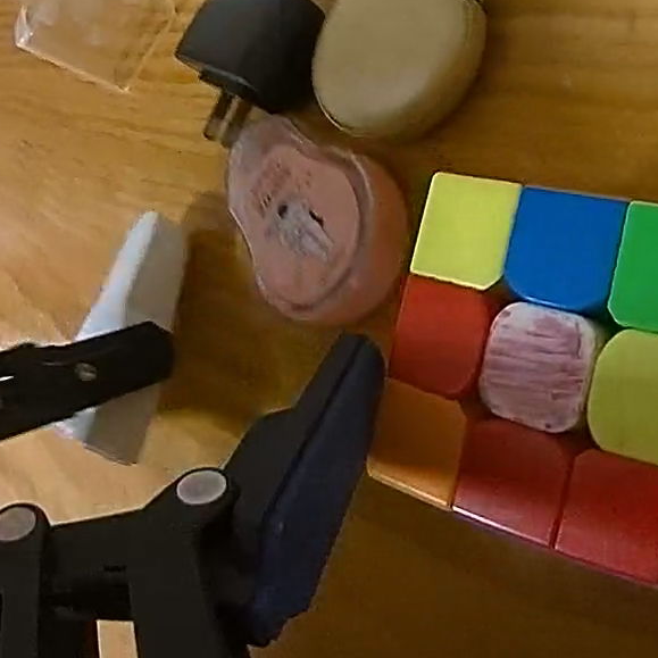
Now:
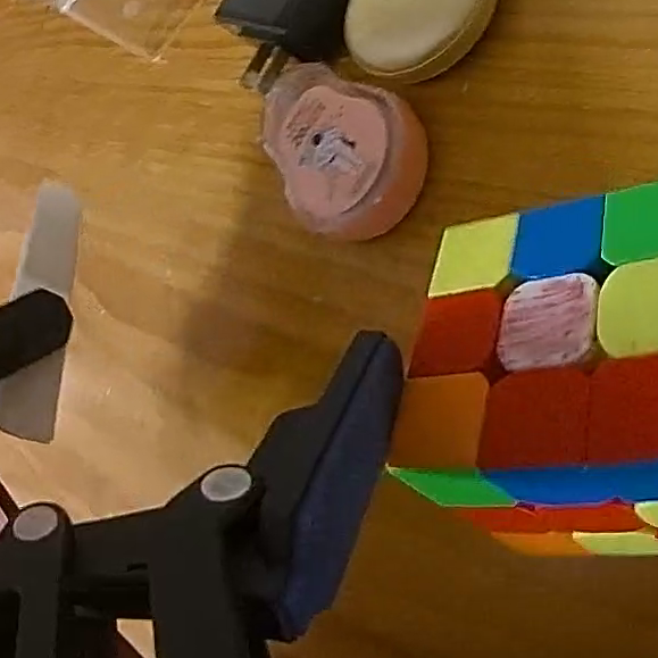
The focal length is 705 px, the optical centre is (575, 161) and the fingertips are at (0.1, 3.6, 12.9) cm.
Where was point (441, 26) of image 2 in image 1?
[418, 81]
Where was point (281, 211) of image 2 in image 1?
[252, 279]
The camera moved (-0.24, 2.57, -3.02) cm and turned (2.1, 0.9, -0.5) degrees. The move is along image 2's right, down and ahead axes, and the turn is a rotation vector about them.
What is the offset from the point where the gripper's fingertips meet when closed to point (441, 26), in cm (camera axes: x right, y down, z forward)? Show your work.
Match in image 1: (418, 81)
Lens distortion: small
Corrected for the turn = (418, 81) rotated by (-2.1, -0.9, 0.5) degrees = (408, 105)
Parallax in y = 105 - 26 = 79 px
Pixels from centre = 105 - 161 = -56 px
Depth = (focal length * move down - pixels from centre * move ahead) / parallax = (705 * 2.57 - (-56) * (-3.02)) / 79 = (1811.85 - 169.12) / 79 = 1642.73 / 79 = 20.8 cm
Right of the camera = (x - centre x) * depth / focal length = (441 - 575) * 20.8 / 705 = -4.0 cm
Down from the camera = (y - centre y) * depth / focal length = (26 - 161) * 20.8 / 705 = -4.0 cm
From the fingertips = (right, down, depth) - fingertips = (-4.0, -4.0, 20.8) - (0.1, 3.6, 12.9) = (-4.1, -7.6, 7.9) cm
Between the fingers? no
